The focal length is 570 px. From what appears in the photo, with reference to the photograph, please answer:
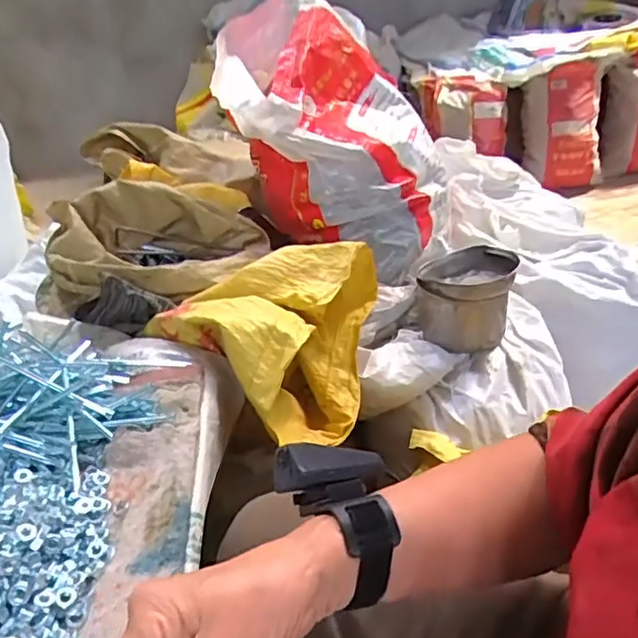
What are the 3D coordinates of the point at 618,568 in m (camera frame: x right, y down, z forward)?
(0.128, 0.107, 0.243)

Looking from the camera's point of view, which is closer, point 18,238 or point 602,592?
point 602,592

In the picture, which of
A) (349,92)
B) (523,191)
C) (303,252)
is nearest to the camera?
(303,252)

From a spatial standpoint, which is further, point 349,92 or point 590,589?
point 349,92

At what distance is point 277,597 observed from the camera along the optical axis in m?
0.28

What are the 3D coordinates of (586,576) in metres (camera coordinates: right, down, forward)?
(0.117, 0.112, 0.248)

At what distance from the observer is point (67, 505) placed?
467 millimetres

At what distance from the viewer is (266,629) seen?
27.5 centimetres

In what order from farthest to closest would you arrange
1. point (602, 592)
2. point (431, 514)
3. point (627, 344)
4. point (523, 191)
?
1. point (523, 191)
2. point (627, 344)
3. point (431, 514)
4. point (602, 592)

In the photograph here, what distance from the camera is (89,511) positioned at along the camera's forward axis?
468mm

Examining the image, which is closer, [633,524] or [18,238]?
[633,524]

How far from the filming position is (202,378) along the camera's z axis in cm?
60.5

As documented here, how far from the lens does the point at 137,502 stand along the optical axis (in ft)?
1.57

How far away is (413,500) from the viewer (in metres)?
0.35

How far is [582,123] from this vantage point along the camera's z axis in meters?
2.36

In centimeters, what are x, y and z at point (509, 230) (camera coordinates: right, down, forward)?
(37.0, -17.1, 111.6)

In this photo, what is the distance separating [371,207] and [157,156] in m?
0.45

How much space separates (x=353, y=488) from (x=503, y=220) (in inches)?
35.71

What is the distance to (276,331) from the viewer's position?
60.1cm

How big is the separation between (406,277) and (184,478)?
532 millimetres

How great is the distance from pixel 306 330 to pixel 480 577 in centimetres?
33.2

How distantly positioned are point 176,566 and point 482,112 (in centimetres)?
232.5

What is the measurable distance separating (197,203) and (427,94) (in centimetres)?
196.4
